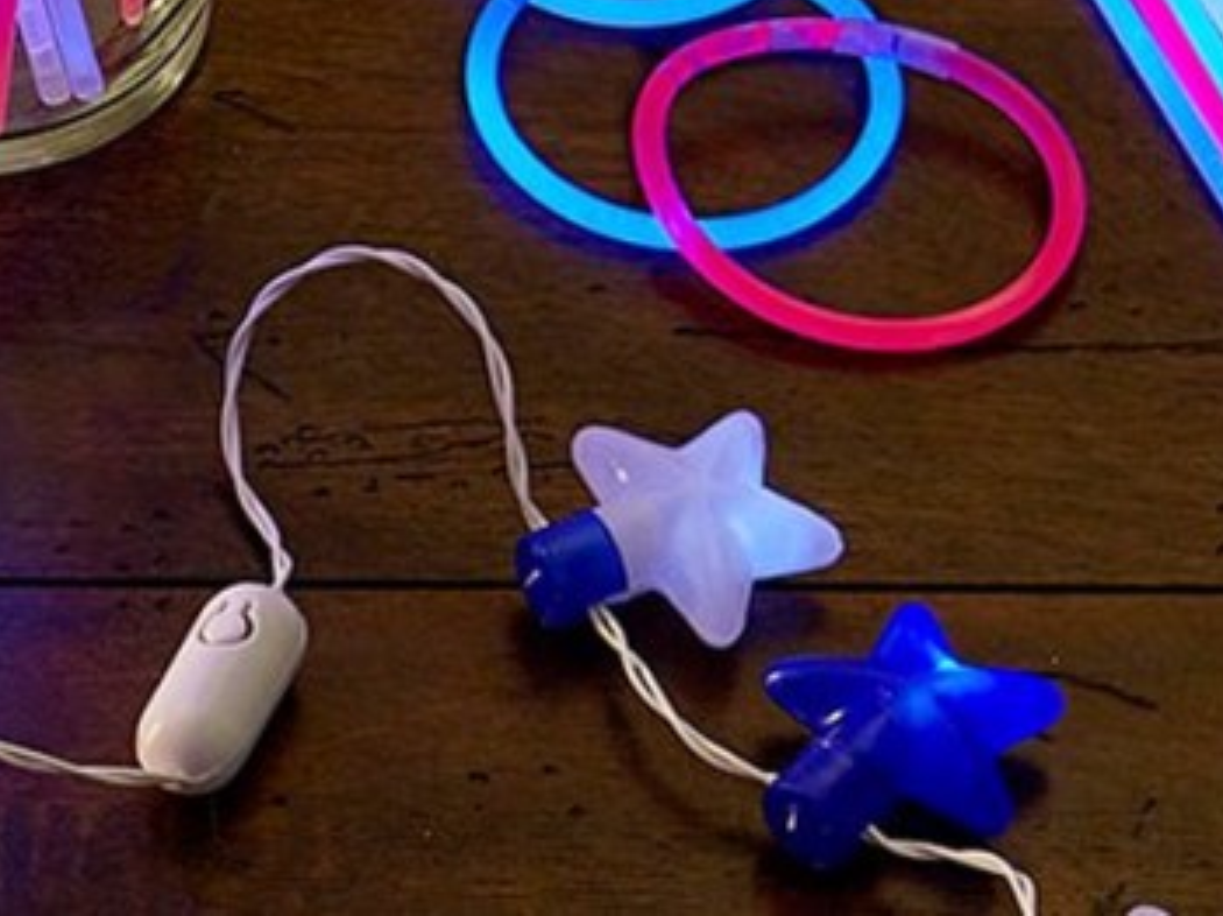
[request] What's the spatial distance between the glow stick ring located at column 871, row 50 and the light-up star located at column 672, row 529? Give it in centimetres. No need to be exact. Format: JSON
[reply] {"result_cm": 12}
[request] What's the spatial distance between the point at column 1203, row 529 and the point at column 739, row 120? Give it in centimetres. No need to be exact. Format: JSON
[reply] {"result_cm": 11}
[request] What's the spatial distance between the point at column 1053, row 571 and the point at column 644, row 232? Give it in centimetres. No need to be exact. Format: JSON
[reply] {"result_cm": 9}
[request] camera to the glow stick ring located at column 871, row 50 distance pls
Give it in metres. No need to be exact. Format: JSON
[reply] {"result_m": 1.25}
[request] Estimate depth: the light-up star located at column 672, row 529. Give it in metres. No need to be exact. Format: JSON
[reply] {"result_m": 1.16}
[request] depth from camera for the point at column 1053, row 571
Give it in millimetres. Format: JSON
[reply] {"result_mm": 1177}
